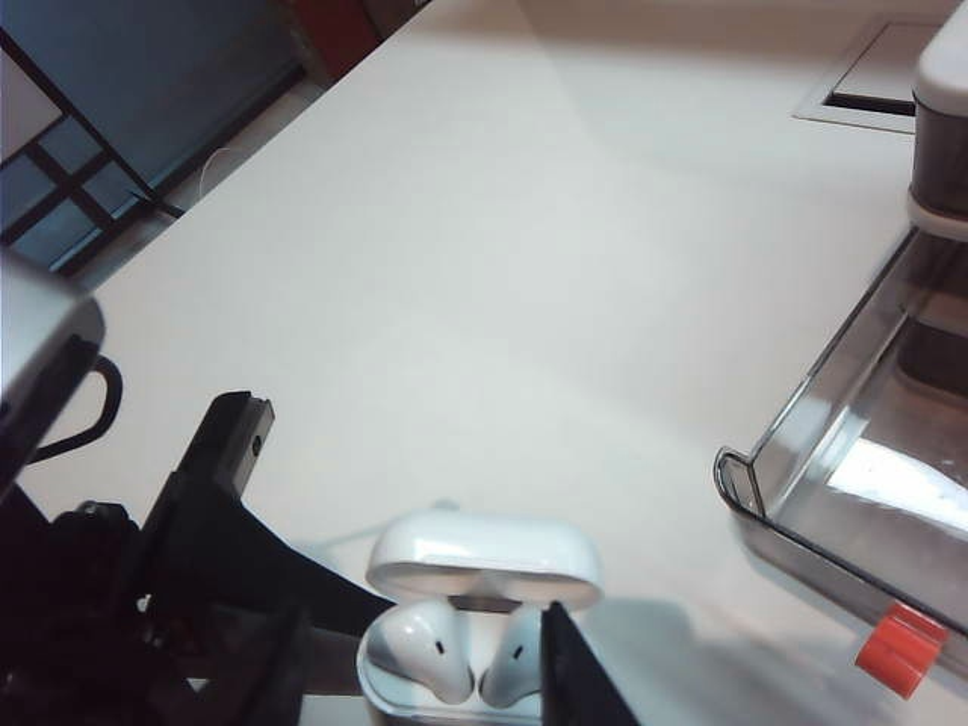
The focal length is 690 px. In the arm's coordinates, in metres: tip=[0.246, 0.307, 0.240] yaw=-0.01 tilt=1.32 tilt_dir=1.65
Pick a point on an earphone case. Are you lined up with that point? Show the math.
Earphone case: pixel (480, 628)
Spot straight below the gripper: (499, 699)
Error right in the image ≈ -0.004 m
Error up in the image ≈ 0.013 m
Image right, in the arm's axes = (cos(yaw), sin(yaw)) = (cos(-0.01), sin(-0.01)) = (1.000, -0.010)
Image up, in the arm's axes = (-sin(yaw), cos(yaw)) = (0.010, 1.000)
Move = error right × image right + error up × image up = -0.004 × (1.000, -0.010) + 0.013 × (0.010, 1.000) = (-0.004, 0.013) m
New position = tip + move = (0.246, 0.307) + (-0.004, 0.013) = (0.242, 0.320) m
Distance to move = √((-0.004)² + 0.013²) = 0.014 m
Lined up (within 0.02 m)? 0.014 < 0.02, so yes
